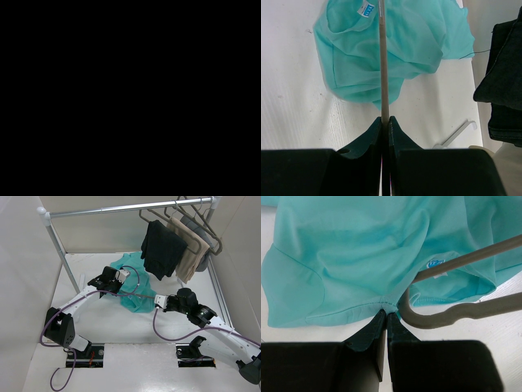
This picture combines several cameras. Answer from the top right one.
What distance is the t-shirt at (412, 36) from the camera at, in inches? 14.0 in
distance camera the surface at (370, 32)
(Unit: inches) 12.3 in
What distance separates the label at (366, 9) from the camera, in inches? 12.1 in
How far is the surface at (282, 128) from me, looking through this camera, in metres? 0.249 m
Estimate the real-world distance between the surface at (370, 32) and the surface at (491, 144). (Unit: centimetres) 56.5 cm
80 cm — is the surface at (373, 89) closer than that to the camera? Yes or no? Yes
